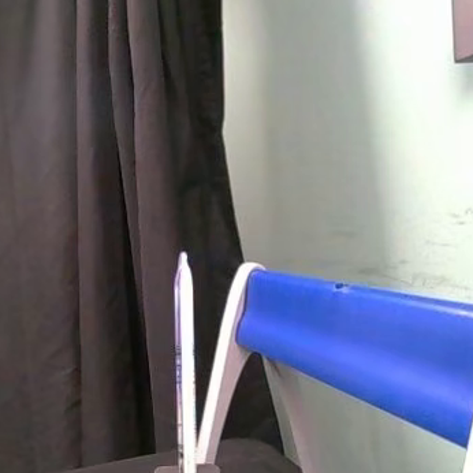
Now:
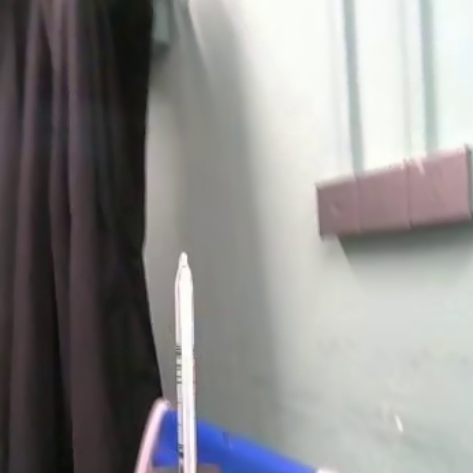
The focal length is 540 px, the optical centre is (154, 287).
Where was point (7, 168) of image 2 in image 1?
[63, 42]
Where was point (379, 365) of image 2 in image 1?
out of view
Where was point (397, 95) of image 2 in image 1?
out of view
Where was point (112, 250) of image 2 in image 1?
[185, 122]
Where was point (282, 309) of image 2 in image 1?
[396, 175]
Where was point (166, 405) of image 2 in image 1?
[251, 265]
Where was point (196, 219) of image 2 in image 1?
[284, 86]
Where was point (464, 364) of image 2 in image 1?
out of view
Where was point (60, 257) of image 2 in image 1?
[125, 132]
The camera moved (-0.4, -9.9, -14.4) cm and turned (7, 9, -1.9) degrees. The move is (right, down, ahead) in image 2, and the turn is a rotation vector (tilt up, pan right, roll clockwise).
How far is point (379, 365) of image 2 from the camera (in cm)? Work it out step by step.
In image 1: out of view, so can't triangulate
Depth ~ 81.8 cm
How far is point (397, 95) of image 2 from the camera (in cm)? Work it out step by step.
In image 1: out of view, so can't triangulate
Depth ~ 76.2 cm
